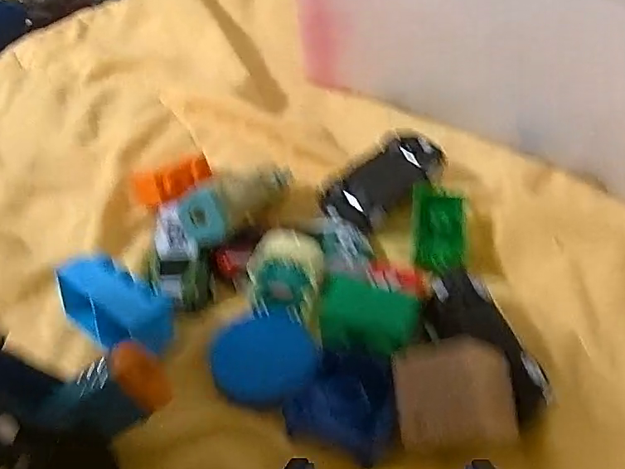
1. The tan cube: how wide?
About 4cm across.
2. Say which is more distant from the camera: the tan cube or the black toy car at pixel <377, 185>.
The black toy car, by depth.
